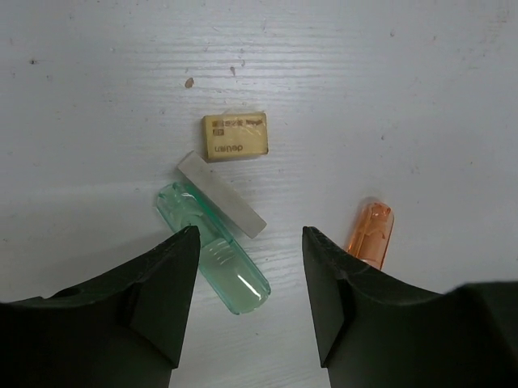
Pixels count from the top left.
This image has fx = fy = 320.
Query: A sideways reach starts at the orange tube and ends at the white bar. Which image direction is that, right or left?
Result: left
Query: To grab the yellow eraser from the side while staying clear of the orange tube, approach from its right or left side, camera's view?
Result: left
